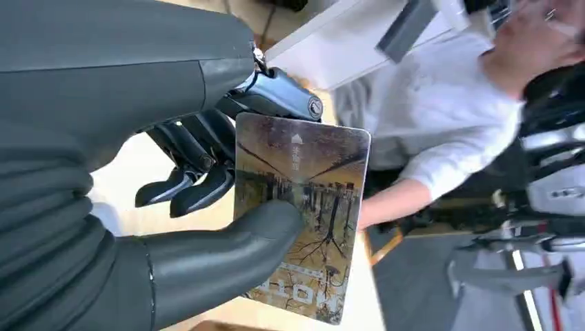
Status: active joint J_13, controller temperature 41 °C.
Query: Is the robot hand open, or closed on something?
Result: Closed on something
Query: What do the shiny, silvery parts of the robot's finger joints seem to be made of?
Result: Metal
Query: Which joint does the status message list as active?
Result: The active joint is J_13.
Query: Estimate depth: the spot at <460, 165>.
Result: 56.8 centimetres.
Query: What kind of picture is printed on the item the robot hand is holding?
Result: It has a brownish picture with dark, branching tree-like shapes.
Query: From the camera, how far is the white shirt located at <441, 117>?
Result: 59.8 centimetres.
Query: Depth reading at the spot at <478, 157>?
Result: 56.8 centimetres.
